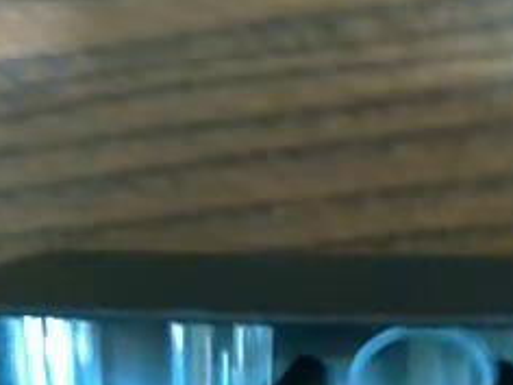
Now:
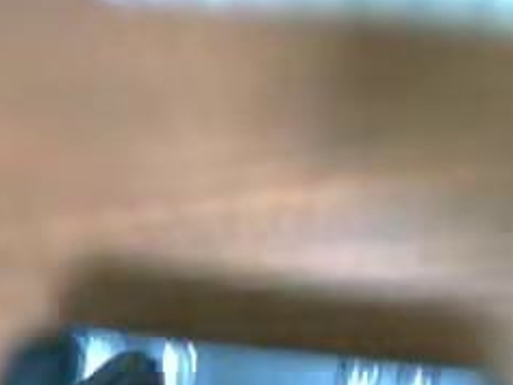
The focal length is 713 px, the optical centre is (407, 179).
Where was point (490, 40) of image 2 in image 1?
out of view
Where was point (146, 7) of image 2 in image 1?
out of view
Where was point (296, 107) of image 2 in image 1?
out of view
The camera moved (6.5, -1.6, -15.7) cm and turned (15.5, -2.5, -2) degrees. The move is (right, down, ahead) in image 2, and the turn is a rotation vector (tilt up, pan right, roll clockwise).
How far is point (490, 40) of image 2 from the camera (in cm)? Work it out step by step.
In image 1: out of view, so can't triangulate
Depth by eye ≈ 28.0 cm
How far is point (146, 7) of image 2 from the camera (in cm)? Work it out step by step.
In image 1: out of view, so can't triangulate
Depth by eye ≈ 28.9 cm
